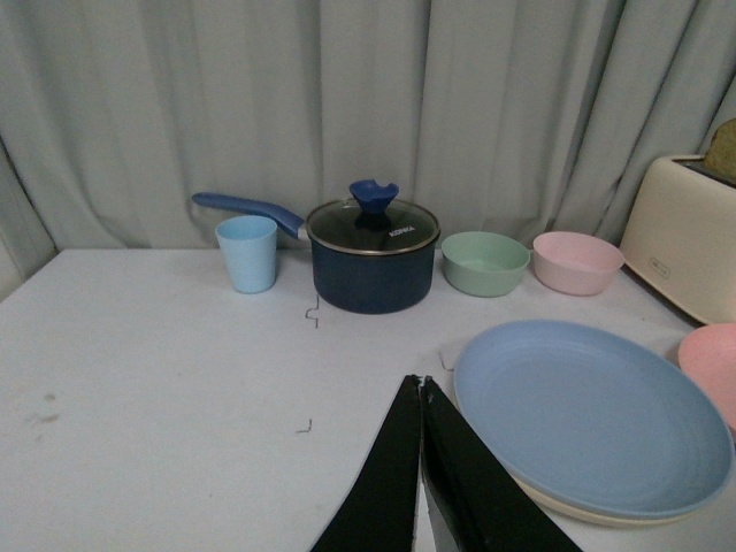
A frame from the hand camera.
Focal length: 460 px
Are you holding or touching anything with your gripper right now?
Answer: No, my gripper is not holding anything.
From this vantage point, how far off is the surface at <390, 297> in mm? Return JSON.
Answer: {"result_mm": 554}
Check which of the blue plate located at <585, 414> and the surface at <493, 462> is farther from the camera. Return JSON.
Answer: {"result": "blue plate located at <585, 414>"}
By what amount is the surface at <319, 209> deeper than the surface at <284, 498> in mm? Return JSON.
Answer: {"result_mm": 248}
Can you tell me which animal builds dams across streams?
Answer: The beaver
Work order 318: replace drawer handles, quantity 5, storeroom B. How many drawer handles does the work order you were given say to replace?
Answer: The work order says to replace 5 drawer handles.
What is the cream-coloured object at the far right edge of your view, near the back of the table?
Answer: It is a toaster with what looks like a slice of bread sticking out of the top.
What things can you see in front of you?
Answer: I can see a light blue cup, a dark blue pot with a glass lid, green and pink bowls, a blue plate on top of a cream one, another pink dish, and a cream toaster on a white table, with a grey curtain behind.
